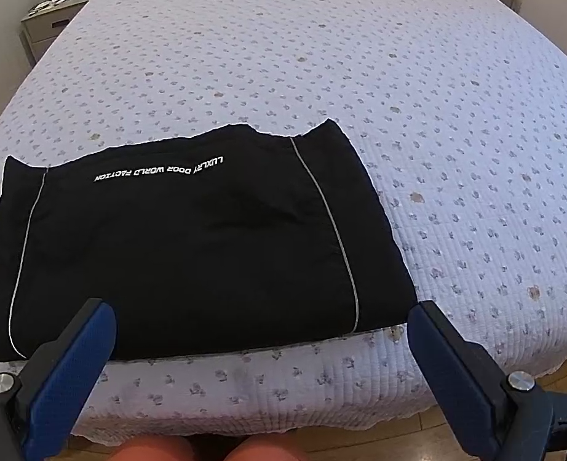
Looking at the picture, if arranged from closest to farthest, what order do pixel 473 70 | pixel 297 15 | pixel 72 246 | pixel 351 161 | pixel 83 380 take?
pixel 83 380 < pixel 72 246 < pixel 351 161 < pixel 473 70 < pixel 297 15

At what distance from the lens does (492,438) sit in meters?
0.069

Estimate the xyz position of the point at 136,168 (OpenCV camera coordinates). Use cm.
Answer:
(-17.3, -7.2, 41.9)

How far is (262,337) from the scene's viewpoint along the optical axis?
34.8cm

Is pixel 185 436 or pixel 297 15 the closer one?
pixel 185 436

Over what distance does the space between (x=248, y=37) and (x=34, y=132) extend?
537 mm

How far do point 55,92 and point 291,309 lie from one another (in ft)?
2.447

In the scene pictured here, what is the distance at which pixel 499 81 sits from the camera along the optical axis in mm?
710

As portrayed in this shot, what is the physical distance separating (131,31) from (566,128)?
1.120 m

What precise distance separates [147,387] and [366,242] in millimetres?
279

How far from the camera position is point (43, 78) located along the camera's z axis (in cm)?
75.8

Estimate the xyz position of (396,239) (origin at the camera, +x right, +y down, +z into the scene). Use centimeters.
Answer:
(14.4, 1.2, 46.5)

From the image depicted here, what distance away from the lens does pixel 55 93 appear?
27.77 inches

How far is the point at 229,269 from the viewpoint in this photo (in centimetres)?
35.9

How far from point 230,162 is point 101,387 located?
0.296 meters

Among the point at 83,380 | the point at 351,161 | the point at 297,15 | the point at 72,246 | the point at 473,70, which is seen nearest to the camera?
the point at 83,380

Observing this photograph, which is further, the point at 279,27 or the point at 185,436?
the point at 279,27

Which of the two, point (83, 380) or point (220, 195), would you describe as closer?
point (83, 380)

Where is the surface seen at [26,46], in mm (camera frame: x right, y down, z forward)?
(-1381, -964, 1505)

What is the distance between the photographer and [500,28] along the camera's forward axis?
906mm

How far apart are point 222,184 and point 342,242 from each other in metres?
0.142

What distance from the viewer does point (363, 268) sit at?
1.199ft

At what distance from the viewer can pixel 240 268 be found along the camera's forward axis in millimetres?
361
